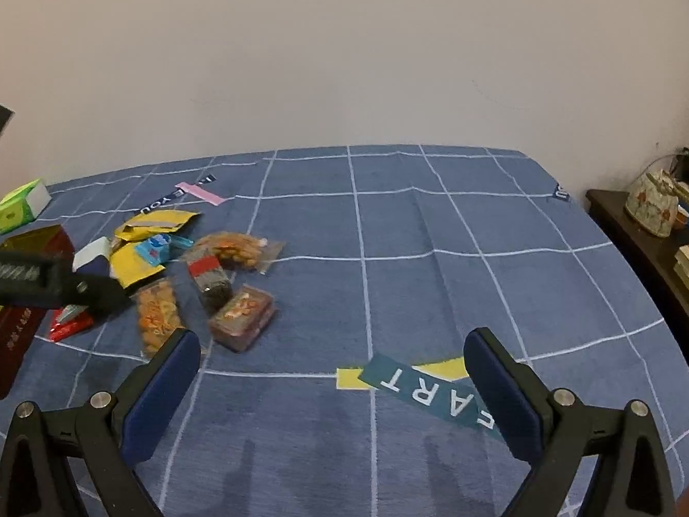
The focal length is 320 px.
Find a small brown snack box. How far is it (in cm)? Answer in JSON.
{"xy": [235, 326], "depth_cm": 22.2}
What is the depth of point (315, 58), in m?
0.458
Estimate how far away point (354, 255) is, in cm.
31.2
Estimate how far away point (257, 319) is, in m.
0.235
